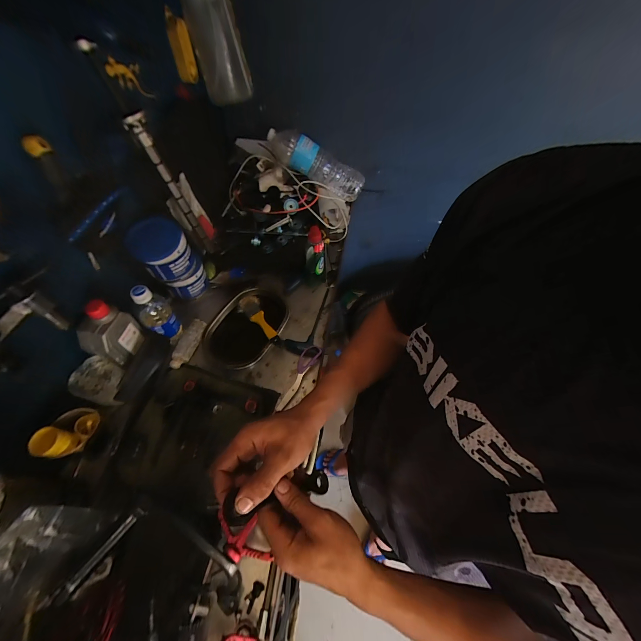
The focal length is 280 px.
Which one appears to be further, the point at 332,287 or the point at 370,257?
the point at 370,257

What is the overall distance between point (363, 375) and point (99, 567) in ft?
1.593

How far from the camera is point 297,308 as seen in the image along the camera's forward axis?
700mm

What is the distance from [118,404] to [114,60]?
0.615 m

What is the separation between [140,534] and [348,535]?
0.349 m

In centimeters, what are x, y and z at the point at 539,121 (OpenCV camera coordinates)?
(66.5, -60.7, 83.9)

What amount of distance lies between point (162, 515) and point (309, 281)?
1.797 ft

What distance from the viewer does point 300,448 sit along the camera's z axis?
1.020ft

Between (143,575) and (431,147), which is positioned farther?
(431,147)

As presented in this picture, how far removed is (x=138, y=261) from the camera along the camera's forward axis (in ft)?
1.766

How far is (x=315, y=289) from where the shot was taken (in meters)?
0.731

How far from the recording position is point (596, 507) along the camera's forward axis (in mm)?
150

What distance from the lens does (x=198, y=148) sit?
722 millimetres

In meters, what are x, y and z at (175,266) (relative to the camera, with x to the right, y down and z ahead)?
(-0.304, -0.113, 0.576)

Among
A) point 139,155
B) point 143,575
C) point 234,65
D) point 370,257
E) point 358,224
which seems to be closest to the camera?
point 234,65

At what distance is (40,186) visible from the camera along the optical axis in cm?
38.7

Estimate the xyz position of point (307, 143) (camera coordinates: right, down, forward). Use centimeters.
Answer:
(-3.7, -51.0, 79.5)

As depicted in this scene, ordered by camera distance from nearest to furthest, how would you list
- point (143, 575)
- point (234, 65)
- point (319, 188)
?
point (234, 65)
point (143, 575)
point (319, 188)

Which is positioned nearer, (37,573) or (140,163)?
(37,573)

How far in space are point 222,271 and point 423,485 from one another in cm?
64.3

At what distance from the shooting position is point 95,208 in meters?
0.440

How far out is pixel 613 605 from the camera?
14.5cm

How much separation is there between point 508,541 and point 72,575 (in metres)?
0.543
